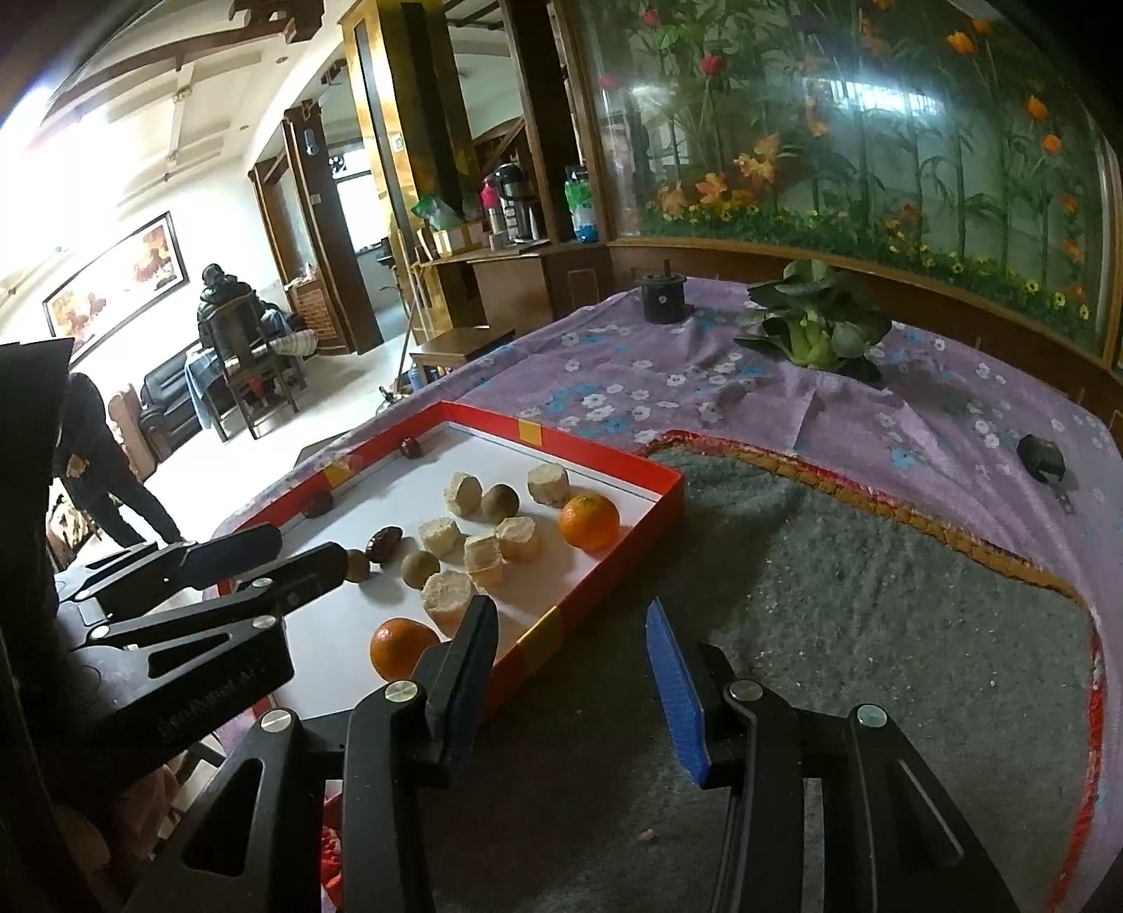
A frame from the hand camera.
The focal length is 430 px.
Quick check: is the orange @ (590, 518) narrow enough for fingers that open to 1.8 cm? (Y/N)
N
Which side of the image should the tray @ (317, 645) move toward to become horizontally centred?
right
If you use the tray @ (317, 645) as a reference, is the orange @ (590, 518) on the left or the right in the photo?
right
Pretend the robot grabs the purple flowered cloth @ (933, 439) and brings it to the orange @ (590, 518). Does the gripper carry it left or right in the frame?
left
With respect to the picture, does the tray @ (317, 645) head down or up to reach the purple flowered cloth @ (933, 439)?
up
